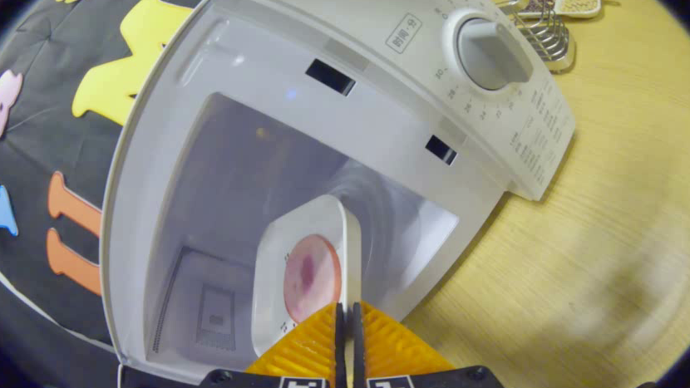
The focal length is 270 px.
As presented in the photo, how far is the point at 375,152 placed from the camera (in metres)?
0.14

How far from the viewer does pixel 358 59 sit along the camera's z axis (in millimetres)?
94

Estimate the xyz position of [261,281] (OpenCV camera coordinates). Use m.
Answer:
(-0.080, 0.095, 0.231)

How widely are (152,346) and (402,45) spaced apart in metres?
0.33

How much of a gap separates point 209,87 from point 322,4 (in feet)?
0.20

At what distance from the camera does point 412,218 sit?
207mm

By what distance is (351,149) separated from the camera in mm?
131

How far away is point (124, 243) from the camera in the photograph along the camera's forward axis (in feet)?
0.35

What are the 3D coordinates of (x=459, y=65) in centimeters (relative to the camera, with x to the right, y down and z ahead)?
(4.8, -6.2, 9.2)

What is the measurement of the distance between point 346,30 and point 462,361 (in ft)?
0.81

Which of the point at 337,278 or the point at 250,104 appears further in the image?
the point at 337,278

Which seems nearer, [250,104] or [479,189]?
[250,104]

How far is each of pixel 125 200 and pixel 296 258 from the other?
0.14 m

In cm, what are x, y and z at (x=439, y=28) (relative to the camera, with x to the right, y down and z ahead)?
(4.0, -8.0, 8.7)

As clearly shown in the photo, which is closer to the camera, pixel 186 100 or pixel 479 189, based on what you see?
pixel 186 100

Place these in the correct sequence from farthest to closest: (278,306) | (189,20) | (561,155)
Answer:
(278,306)
(561,155)
(189,20)

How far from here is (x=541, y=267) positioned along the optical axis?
14.7 cm

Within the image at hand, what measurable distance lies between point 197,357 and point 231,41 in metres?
0.31

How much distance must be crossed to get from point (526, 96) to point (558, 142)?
58 mm

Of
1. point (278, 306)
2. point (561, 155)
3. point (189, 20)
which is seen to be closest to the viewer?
point (189, 20)

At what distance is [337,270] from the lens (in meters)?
0.16

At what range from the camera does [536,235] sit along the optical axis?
0.16m

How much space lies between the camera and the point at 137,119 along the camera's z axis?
3.43 inches
